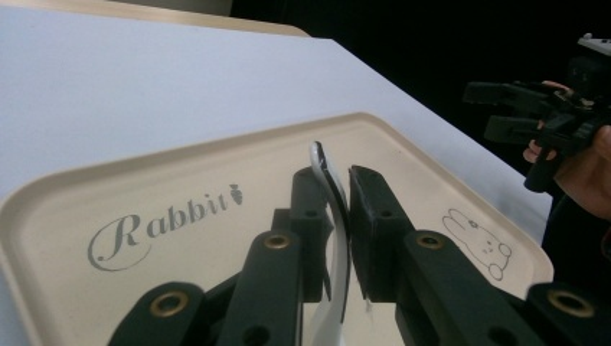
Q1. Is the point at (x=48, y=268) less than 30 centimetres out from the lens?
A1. yes

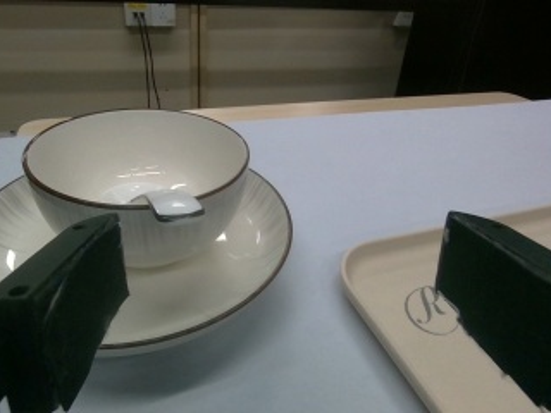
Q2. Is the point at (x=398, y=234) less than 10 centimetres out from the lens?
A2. no

